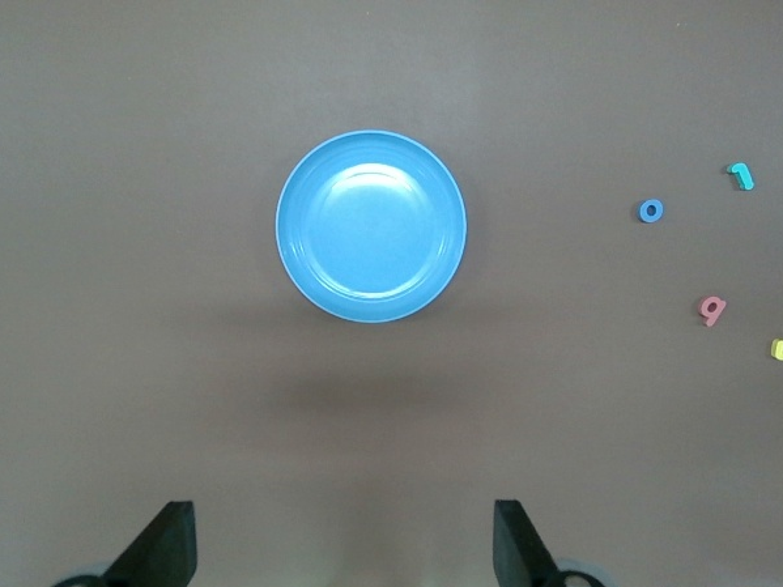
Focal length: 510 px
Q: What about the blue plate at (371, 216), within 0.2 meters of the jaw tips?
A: No.
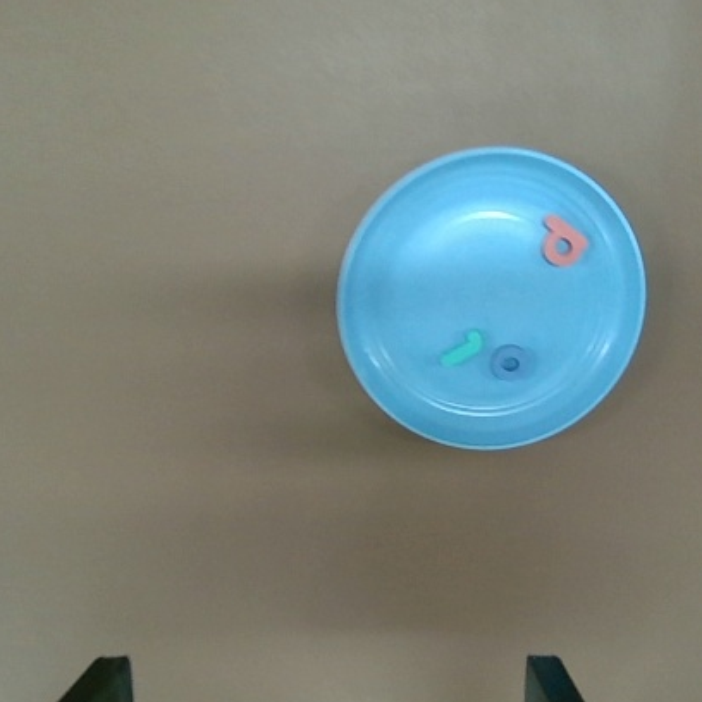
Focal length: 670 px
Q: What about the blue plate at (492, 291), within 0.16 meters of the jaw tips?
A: No.
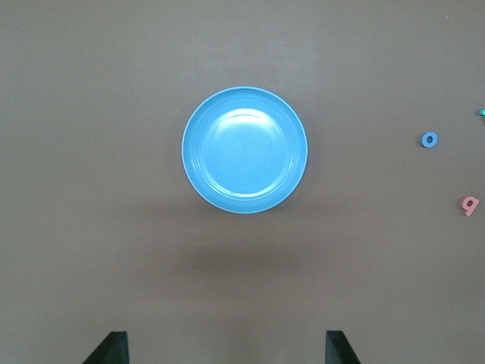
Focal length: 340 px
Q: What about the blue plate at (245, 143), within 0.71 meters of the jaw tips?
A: Yes.
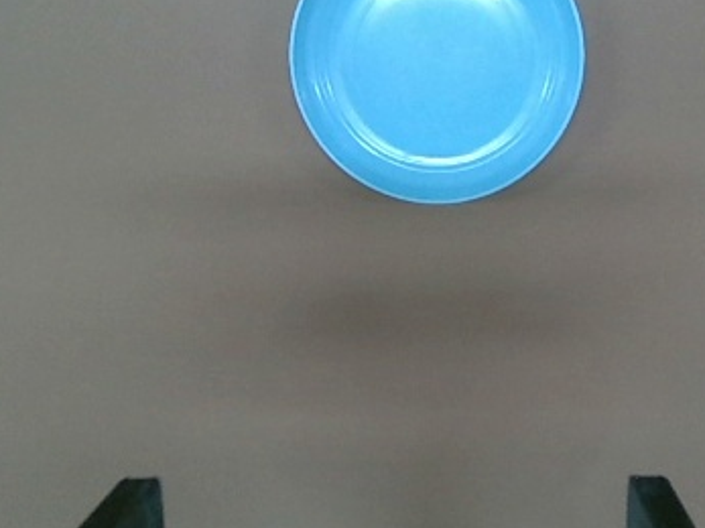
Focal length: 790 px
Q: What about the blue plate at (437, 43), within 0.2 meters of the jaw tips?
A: No.
